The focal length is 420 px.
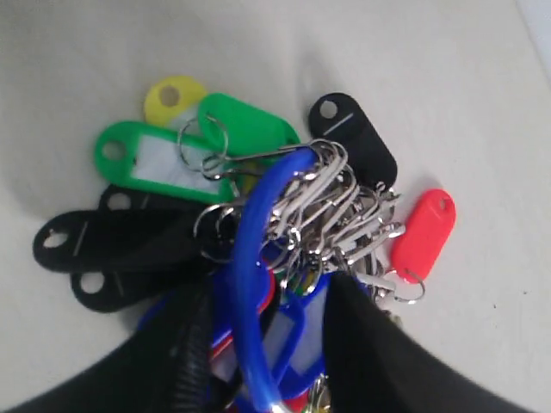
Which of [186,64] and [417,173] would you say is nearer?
[186,64]

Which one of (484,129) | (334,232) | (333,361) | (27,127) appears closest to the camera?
(333,361)

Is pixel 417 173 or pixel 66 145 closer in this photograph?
pixel 66 145

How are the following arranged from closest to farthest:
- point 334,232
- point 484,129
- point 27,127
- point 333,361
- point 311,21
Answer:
point 333,361, point 27,127, point 334,232, point 311,21, point 484,129

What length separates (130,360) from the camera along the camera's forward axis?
0.069 metres

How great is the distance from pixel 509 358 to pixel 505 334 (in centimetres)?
1.2

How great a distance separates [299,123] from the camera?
6.67 inches

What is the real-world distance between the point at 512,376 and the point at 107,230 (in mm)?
201

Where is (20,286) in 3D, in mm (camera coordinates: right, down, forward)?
(-72, 28, 122)

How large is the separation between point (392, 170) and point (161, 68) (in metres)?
0.095

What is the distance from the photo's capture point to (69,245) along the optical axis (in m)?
0.120

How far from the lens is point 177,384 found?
0.069 meters

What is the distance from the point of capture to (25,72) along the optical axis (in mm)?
128

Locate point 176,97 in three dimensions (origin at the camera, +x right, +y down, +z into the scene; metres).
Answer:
(-0.032, -0.030, 0.140)

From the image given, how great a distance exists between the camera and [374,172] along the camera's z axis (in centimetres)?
16.4

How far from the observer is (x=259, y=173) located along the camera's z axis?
0.137m

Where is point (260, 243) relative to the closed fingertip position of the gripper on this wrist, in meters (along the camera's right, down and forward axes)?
(-0.003, -0.018, -0.011)

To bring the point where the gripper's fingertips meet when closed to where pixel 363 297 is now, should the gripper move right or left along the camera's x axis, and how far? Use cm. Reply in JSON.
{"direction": "right", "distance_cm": 2.1}

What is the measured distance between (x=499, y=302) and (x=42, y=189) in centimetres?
20.5

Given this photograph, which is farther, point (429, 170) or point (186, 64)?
point (429, 170)

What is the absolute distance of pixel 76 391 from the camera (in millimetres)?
62

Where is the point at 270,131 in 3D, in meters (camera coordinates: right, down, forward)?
(-0.001, -0.020, 0.149)

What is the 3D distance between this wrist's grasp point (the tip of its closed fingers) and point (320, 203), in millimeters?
38

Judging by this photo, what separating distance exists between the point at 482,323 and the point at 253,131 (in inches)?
5.80

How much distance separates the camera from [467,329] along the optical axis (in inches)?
7.80

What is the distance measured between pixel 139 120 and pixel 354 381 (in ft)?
0.353

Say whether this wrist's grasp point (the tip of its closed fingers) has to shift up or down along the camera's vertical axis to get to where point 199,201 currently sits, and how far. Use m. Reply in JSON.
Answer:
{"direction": "up", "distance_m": 0.028}
